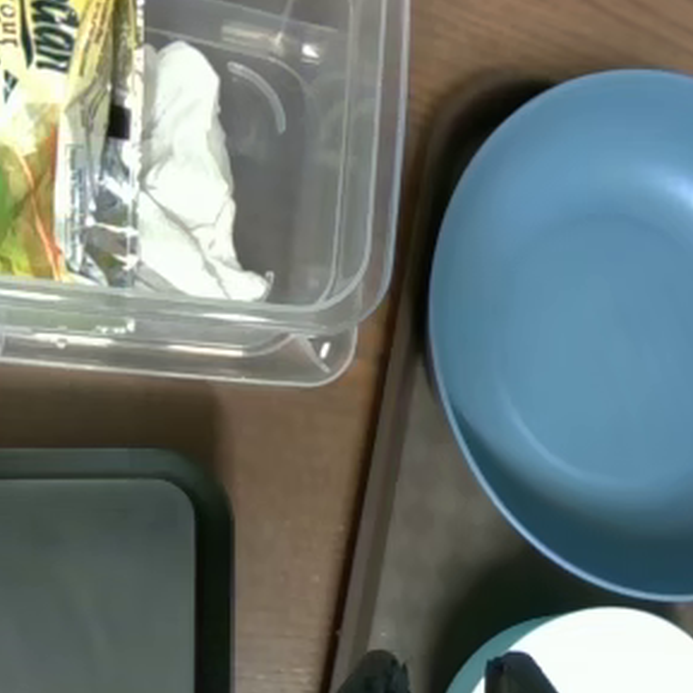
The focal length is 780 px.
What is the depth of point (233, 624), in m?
0.269
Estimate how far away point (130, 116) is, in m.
0.238
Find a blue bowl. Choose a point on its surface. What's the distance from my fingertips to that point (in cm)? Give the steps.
Where the fingertips would meet: at (431, 692), depth ~ 9.5 cm
Blue bowl: at (655, 308), depth ~ 34.4 cm
Ahead = object depth - fingertip depth = 34.4 - 9.5 = 24.9 cm
Right of the fingertips ~ 9.7 cm
Down from the fingertips ~ -8.2 cm
Total distance = sqrt(ahead**2 + right**2 + down**2) = sqrt(24.9**2 + 9.7**2 + (-8.2)**2) = 28.0 cm
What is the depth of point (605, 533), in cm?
31.2
